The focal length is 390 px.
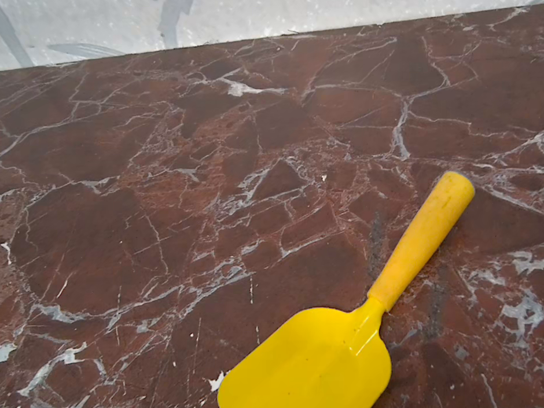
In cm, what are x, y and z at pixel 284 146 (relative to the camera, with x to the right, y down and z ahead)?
(1.4, -4.8, 36.2)

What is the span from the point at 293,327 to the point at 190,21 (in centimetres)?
44.1

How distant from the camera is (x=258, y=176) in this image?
13.59 inches

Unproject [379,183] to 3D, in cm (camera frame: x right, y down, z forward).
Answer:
(8.8, -1.5, 30.5)

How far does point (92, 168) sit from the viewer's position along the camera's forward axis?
407mm

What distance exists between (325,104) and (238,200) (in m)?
0.132

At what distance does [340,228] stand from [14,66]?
556 mm

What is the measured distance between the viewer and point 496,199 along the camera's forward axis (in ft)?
0.872

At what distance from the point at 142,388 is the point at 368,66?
0.343 m

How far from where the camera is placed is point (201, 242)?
313 mm

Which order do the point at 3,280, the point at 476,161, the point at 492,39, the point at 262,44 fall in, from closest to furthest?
the point at 476,161
the point at 3,280
the point at 492,39
the point at 262,44

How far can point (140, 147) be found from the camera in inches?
16.20

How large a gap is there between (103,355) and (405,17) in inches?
18.86

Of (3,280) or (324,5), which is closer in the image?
(3,280)

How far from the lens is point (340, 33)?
47.0 cm

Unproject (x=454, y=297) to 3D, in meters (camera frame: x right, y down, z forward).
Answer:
(0.116, 0.056, 0.228)

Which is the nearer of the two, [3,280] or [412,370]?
[412,370]

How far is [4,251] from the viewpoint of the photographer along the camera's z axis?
0.360m

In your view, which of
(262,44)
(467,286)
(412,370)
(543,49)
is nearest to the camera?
(412,370)

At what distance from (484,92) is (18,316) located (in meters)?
0.415

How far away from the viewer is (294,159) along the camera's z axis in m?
0.348

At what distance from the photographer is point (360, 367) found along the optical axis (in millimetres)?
211
